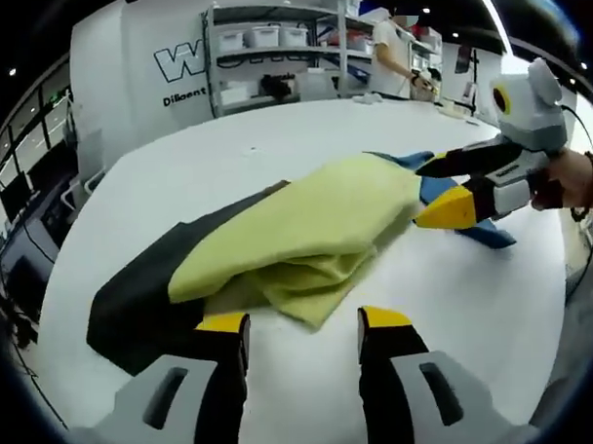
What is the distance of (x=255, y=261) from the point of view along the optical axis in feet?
0.414

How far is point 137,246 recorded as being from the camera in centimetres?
20.2

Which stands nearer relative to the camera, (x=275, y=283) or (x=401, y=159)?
(x=275, y=283)

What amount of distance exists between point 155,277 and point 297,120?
0.591 m

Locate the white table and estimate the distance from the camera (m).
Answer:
(277, 141), 0.431 m

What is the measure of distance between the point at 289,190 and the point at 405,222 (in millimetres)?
129

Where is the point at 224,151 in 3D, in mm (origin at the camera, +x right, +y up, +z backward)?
(-158, 154, -416)

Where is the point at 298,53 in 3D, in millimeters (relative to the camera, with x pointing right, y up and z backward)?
(16, 2223, -2052)

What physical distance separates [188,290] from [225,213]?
12.0 cm

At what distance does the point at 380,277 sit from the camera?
15.5 cm

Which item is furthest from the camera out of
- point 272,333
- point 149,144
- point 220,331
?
point 149,144

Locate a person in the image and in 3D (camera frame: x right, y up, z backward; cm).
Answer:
(389, 55), at (65.1, 118.1, -98.9)

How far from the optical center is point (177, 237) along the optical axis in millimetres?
206

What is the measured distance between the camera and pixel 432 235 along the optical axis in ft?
0.603

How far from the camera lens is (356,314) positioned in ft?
0.437

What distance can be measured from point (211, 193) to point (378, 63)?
160.5cm

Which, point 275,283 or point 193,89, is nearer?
point 275,283

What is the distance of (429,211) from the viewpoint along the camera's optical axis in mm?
125

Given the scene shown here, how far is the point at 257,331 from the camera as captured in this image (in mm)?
129
